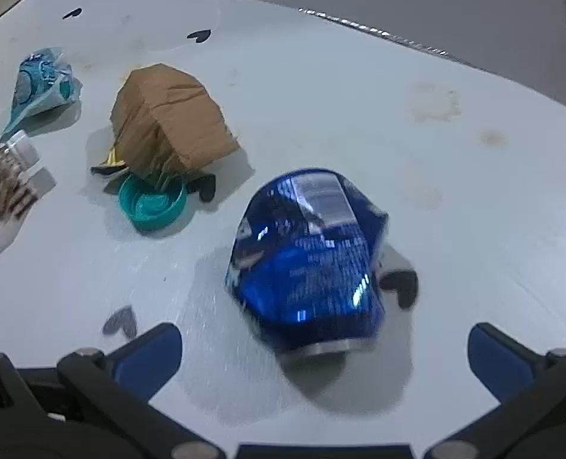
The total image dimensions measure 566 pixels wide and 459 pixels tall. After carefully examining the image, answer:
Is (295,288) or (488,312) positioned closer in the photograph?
(295,288)

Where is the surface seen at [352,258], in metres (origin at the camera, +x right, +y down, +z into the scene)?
(0.034, 0.014, 0.217)

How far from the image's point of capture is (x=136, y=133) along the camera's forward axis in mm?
300

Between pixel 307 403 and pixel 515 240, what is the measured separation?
0.17 metres

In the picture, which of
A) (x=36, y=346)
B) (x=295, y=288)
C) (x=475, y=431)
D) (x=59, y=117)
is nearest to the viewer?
(x=475, y=431)

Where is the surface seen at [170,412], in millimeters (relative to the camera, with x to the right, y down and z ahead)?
(-66, 105, 234)

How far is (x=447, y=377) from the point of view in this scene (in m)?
0.23

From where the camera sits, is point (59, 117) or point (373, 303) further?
point (59, 117)

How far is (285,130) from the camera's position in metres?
0.35

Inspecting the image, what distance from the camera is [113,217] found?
12.59 inches

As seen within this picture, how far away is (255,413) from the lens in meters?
0.23

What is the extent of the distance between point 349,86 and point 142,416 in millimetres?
359

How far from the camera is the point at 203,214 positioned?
0.31m

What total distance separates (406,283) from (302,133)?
0.15m

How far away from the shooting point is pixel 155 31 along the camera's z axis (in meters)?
0.47

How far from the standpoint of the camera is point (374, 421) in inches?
8.67

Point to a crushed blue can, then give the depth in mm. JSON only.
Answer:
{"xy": [313, 263], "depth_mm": 217}

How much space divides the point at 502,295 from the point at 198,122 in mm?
236
